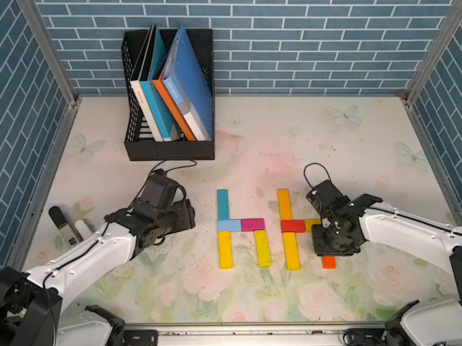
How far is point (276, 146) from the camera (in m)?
1.102
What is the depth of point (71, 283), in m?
0.472
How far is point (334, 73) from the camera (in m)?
1.217
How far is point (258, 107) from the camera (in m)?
1.213
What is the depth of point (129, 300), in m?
0.822
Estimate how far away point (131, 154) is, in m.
1.045
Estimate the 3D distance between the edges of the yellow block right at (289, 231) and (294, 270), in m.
0.093
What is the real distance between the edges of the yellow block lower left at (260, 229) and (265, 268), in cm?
9.4
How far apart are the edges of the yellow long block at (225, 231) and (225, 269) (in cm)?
9.1
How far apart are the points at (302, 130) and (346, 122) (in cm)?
15.7
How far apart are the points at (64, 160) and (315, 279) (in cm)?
78.0
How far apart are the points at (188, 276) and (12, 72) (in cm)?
69.7
